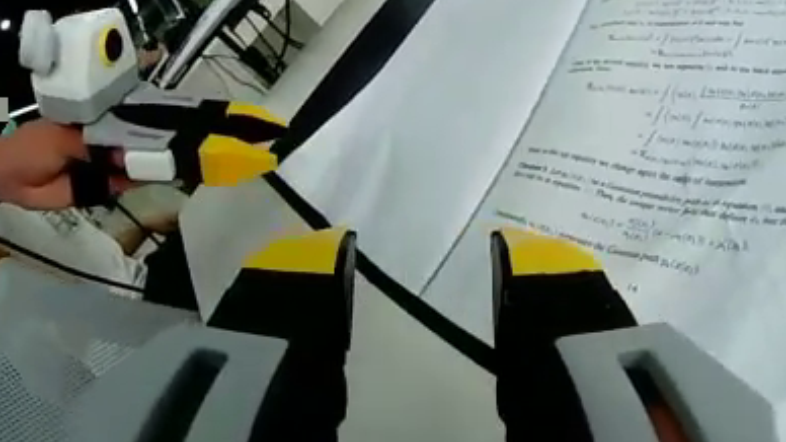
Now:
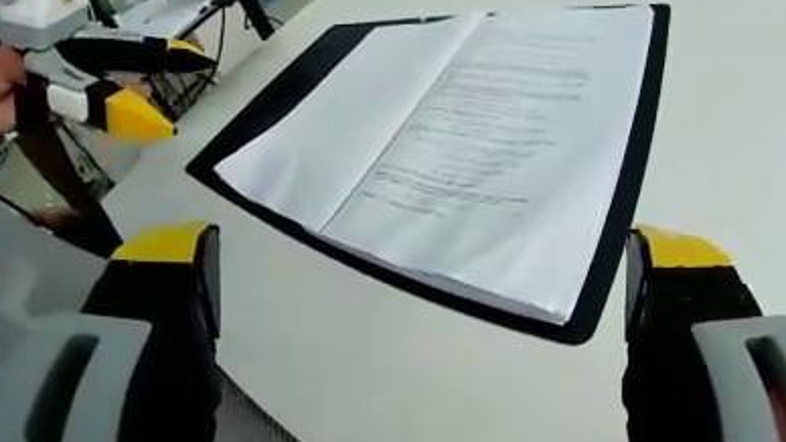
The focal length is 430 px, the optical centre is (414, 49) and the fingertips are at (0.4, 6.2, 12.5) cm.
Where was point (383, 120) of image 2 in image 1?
[525, 61]
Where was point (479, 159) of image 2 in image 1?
[731, 114]
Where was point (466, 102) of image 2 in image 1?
[667, 3]
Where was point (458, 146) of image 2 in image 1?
[680, 92]
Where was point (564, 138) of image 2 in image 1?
out of view
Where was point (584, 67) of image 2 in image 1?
out of view
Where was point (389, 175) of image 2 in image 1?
[549, 170]
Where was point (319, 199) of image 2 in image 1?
[424, 228]
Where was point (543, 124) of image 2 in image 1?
out of view
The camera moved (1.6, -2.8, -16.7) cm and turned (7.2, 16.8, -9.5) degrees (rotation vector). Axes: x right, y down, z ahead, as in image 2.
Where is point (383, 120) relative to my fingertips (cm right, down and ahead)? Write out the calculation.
In image 1: (525, 61)
Lens distortion: small
Without the rotation = (525, 61) rotated by (-7.2, -16.8, 9.5) degrees = (390, 122)
Shift in x = 390 - 383 = 7 px, too small to triangulate
Depth ≈ 38.6 cm
Right of the camera = (x - centre x) * depth / focal length = (383 - 414) * 38.6 / 430 = -2.8 cm
Down from the camera = (y - centre y) * depth / focal length = (120 - 49) * 38.6 / 430 = 6.4 cm
Offset = (right, down, depth) - fingertips = (-2.8, 6.4, 38.6) - (0.4, 6.2, 12.5) = (-3.2, 0.2, 26.1) cm
Between the fingers? no
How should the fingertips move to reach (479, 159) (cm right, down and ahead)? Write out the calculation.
In image 1: (731, 114)
Lens distortion: too large to triangulate
Depth ≈ 29.6 cm
Right of the camera ≈ 4.6 cm
Down from the camera ≈ 7.8 cm
Offset = (right, down, depth) - fingertips = (4.6, 7.8, 29.6) - (0.4, 6.2, 12.5) = (4.2, 1.6, 17.1) cm
Between the fingers? no
